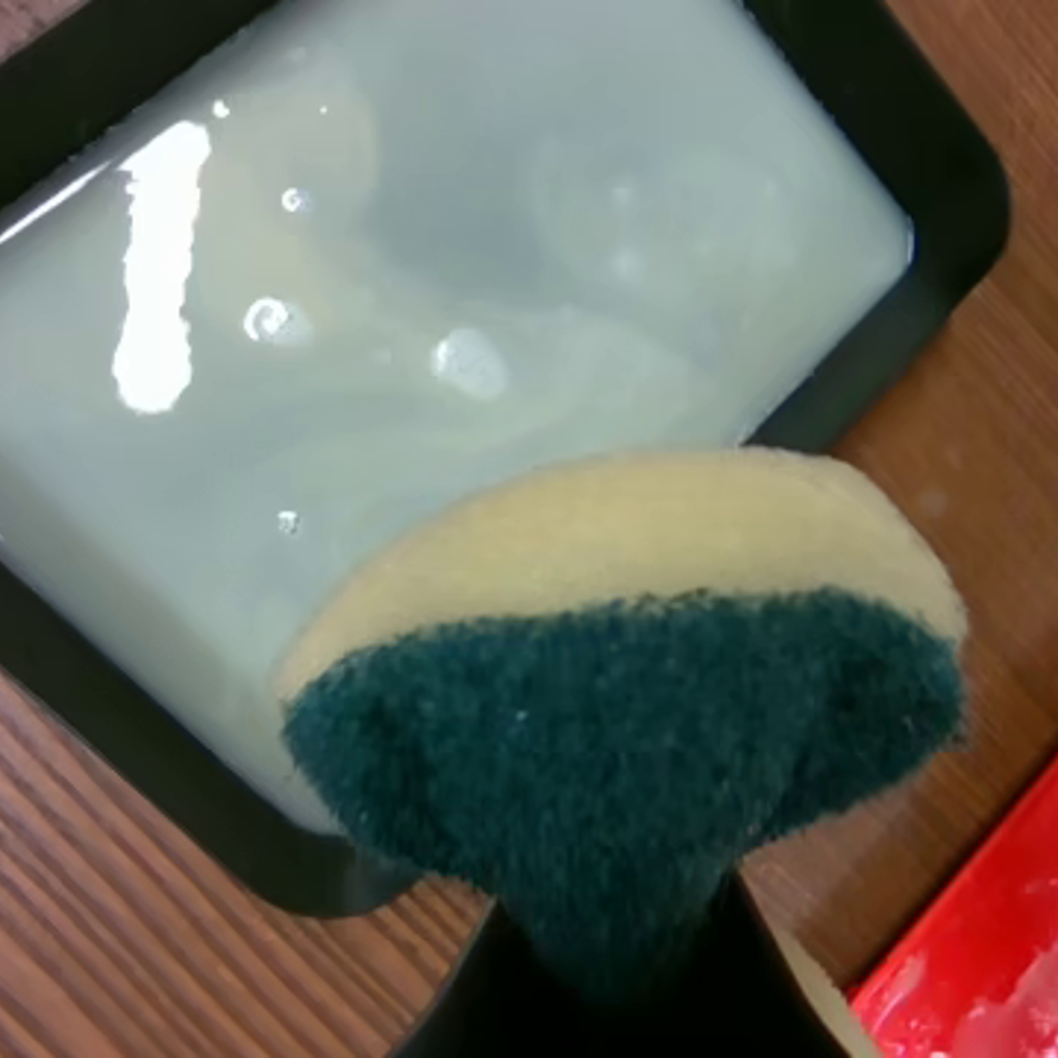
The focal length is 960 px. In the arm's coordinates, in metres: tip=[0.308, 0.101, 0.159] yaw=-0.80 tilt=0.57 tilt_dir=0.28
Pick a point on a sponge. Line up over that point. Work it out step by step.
Sponge: at (621, 674)
Spot straight below the gripper: (442, 677)
Offset right in the picture: about -0.008 m, ignoring height (the point only appears right of the landing spot because of the viewpoint)
Offset up in the picture: about 0.023 m
Picture right, in the arm's axes = (cos(yaw), sin(yaw)) = (cos(-0.80), sin(-0.80)) = (0.697, -0.717)
Picture up, in the arm's axes = (-sin(yaw), cos(yaw)) = (0.717, 0.697)
Move = offset right * picture right + offset up * picture up = -0.008 * (0.697, -0.717) + 0.023 * (0.717, 0.697) = (0.011, 0.022) m
Target = tip + move = (0.308, 0.101) + (0.011, 0.022) = (0.319, 0.123) m
Length of the move = sqrt(0.011^2 + 0.022^2) = 0.025 m
Already lined up (within 0.02 m)? 0.025 >= 0.02, so no
